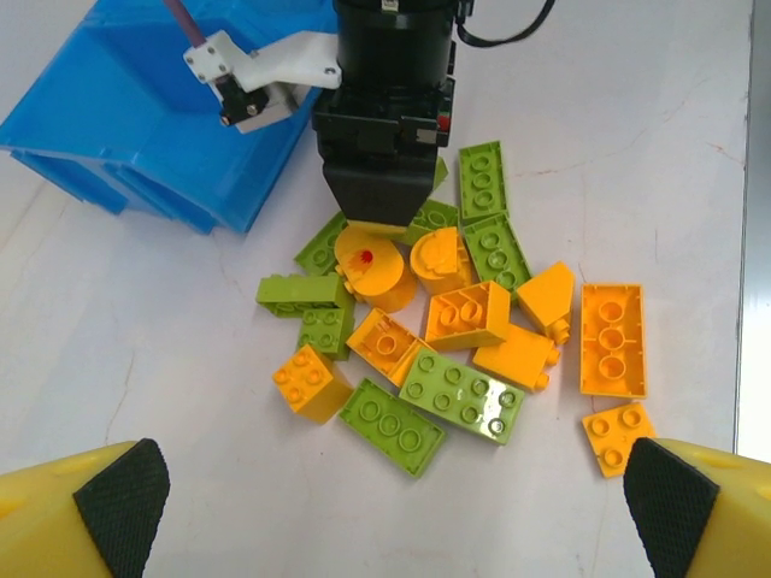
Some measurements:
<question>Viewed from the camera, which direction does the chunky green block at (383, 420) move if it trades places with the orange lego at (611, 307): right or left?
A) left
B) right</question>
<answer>B)</answer>
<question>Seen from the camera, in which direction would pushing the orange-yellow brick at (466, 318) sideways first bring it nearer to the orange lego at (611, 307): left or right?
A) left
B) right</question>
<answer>B)</answer>
